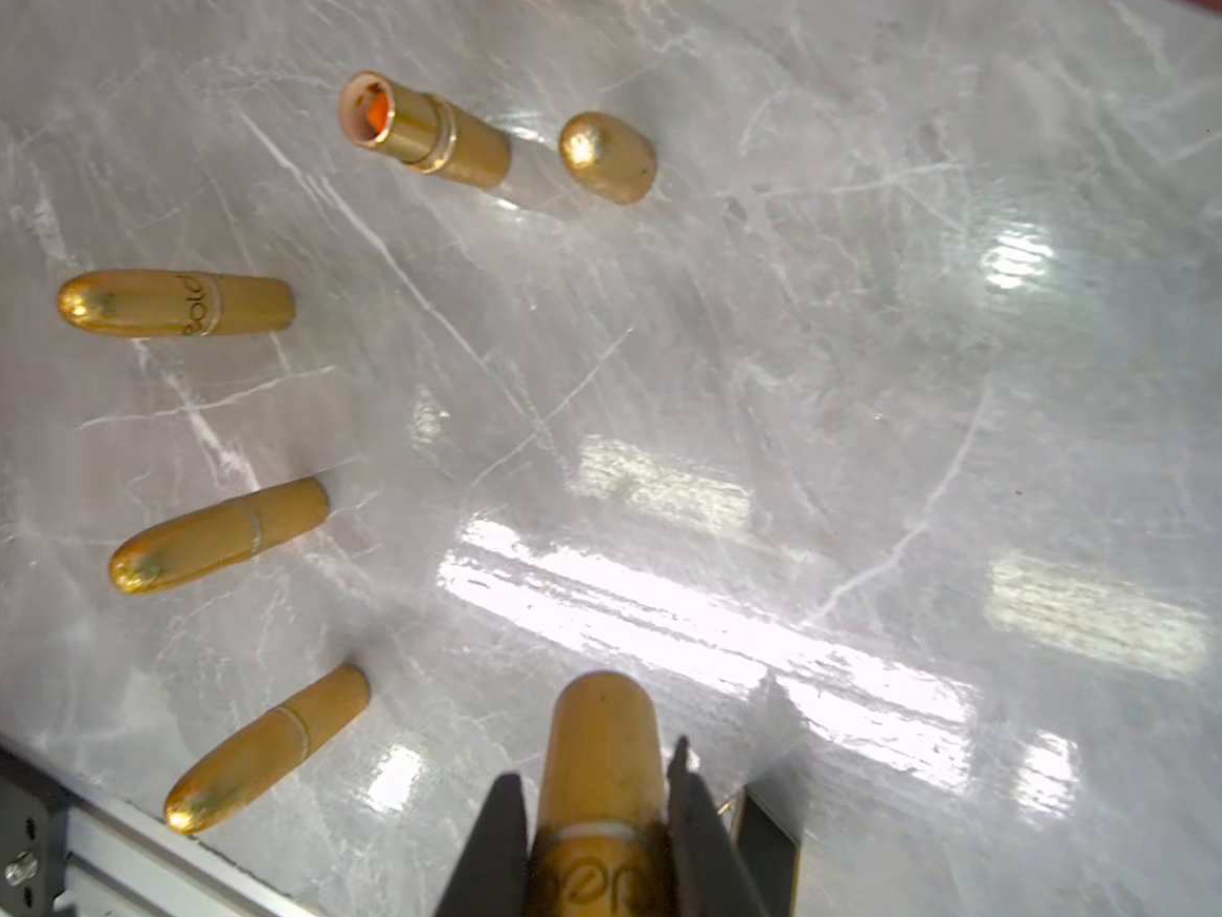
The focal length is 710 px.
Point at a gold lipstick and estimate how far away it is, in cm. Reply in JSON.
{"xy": [224, 533], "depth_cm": 21.8}
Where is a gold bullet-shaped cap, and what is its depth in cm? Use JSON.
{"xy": [267, 748], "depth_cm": 21.9}
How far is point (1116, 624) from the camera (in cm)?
17.9
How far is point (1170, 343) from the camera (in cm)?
16.8
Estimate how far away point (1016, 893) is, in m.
0.19
